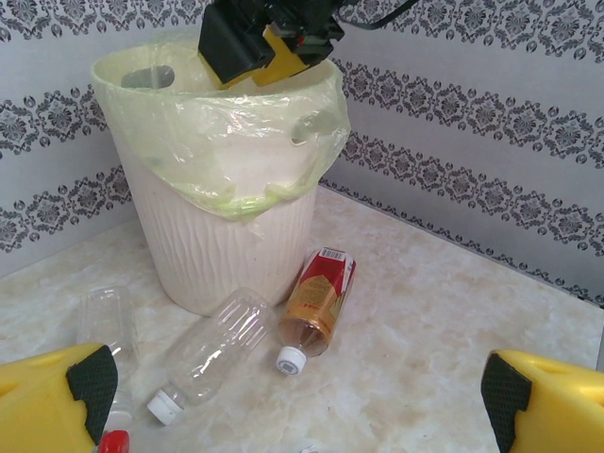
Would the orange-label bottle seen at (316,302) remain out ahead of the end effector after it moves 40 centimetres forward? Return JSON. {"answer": false}
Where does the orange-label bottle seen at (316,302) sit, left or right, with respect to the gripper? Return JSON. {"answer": "right"}
